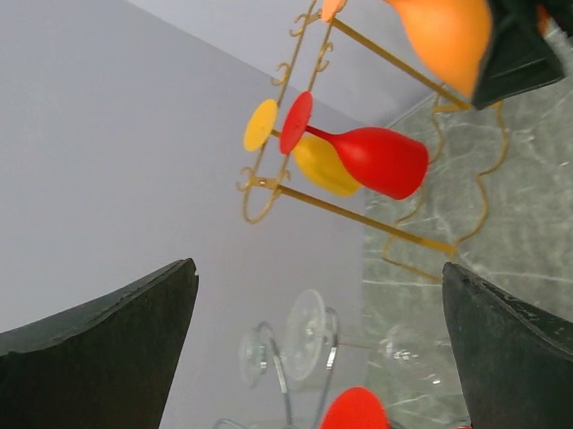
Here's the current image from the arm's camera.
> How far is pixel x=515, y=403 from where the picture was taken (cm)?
8.4
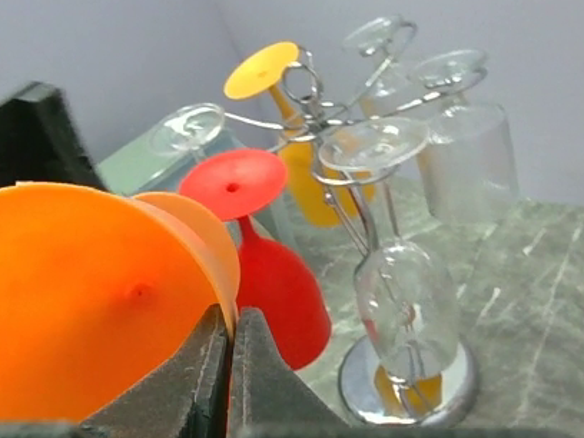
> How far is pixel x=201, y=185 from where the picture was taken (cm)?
42.4
